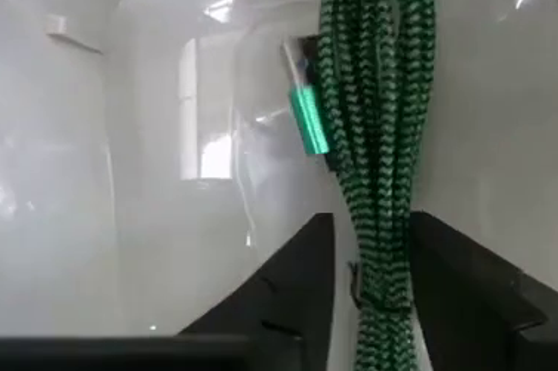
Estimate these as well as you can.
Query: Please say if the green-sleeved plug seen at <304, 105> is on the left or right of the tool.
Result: Left
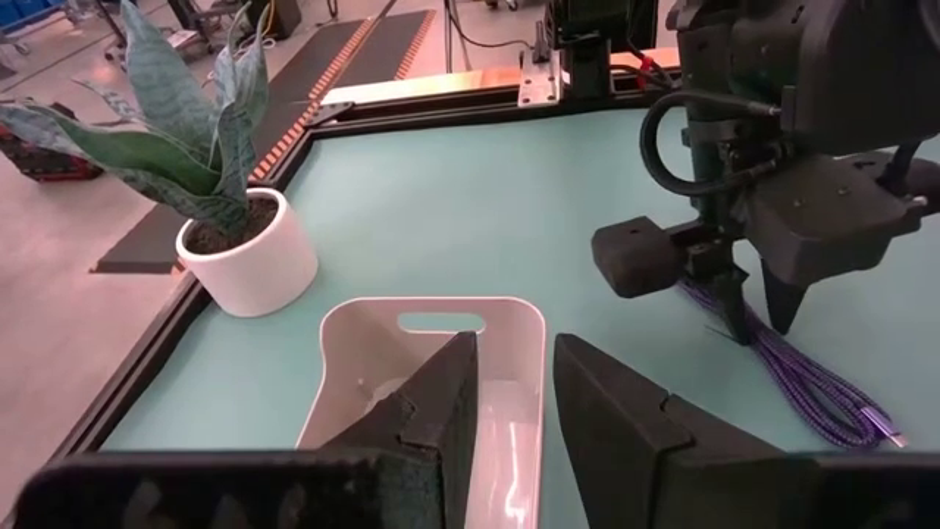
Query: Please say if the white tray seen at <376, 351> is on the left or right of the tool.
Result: Left
